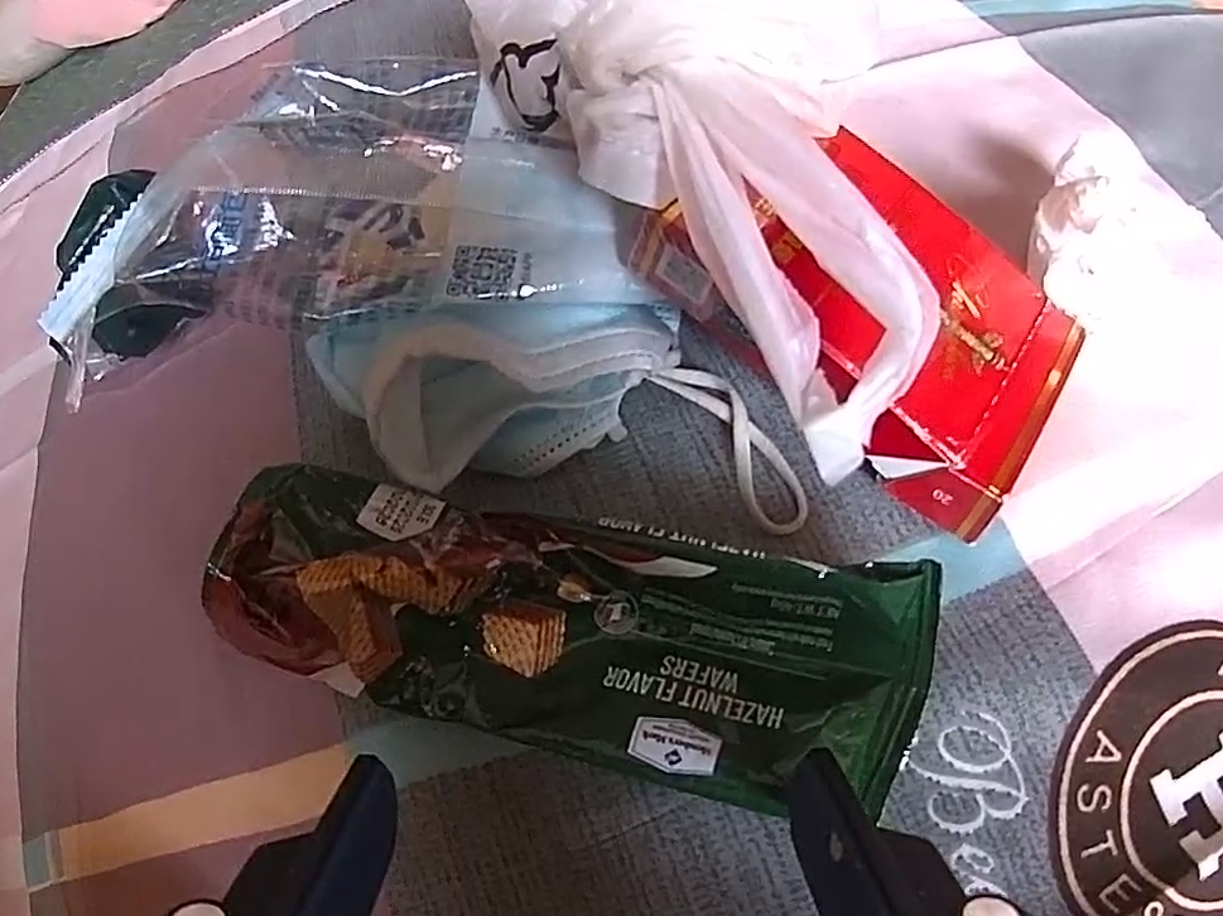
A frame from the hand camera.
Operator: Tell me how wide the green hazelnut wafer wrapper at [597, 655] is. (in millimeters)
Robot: 42 millimeters
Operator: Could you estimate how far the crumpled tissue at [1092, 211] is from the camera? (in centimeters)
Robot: 12.9 centimeters
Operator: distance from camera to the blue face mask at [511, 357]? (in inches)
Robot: 6.2 inches
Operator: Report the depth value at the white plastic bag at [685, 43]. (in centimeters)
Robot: 11.3 centimeters
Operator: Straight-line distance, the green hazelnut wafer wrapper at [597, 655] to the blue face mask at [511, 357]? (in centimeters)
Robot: 6.5 centimeters
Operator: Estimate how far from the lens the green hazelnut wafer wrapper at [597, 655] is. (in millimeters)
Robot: 135 millimeters
